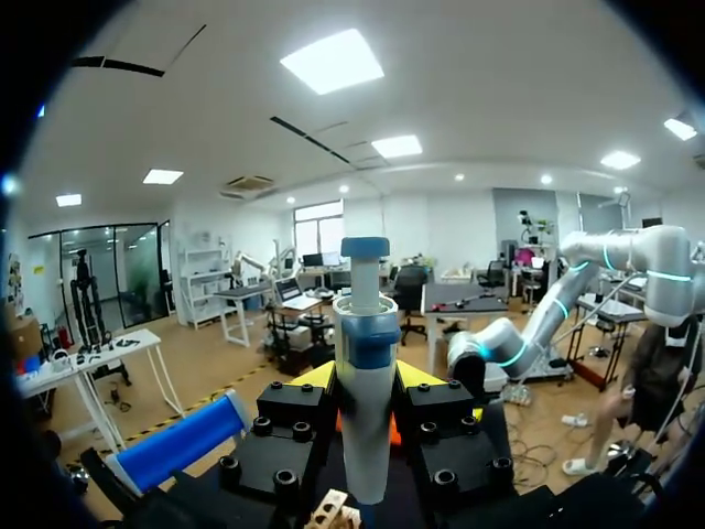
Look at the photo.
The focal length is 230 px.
If I drew a straight line from the surface at (424, 260) to the surface at (271, 161), how long would it be? Report lengths in centimeters.
318 centimeters.
If I drew a straight line from the surface at (190, 132) to the surface at (419, 300), how long would it be? Report lengths in centimeters.
345 centimeters.
If I drew a straight line from the surface at (187, 395) to the surface at (293, 138), how long would it be? Report lengths in centimeters.
305 centimeters.
